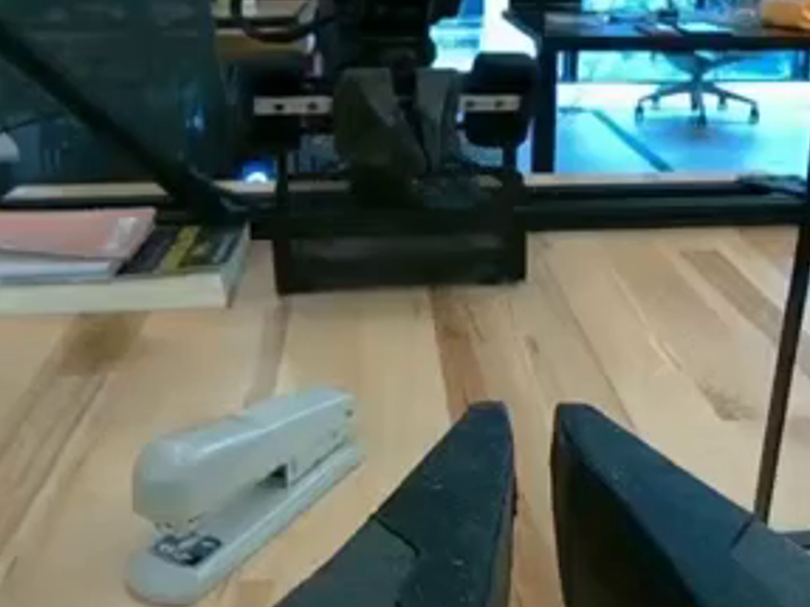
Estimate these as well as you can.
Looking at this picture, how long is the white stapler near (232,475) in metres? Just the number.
0.106
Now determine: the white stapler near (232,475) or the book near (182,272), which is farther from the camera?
book
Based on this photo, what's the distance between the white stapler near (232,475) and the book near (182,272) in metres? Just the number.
0.269
